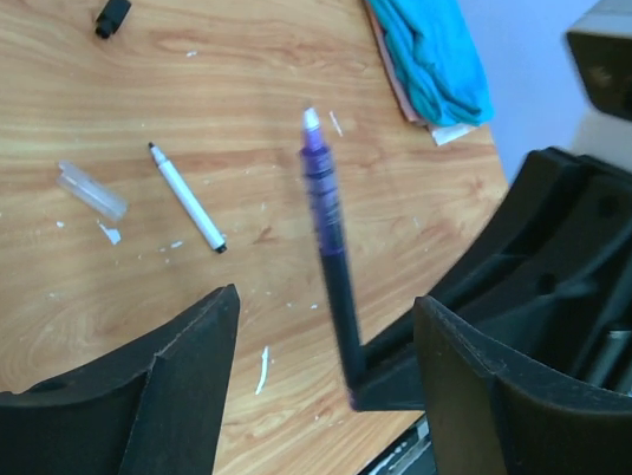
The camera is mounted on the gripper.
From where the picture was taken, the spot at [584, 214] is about 15.8 centimeters away.
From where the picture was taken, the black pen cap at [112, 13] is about 30.3 centimeters away.
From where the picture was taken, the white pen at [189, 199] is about 31.2 centimeters away.
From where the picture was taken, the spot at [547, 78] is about 70.9 centimeters away.
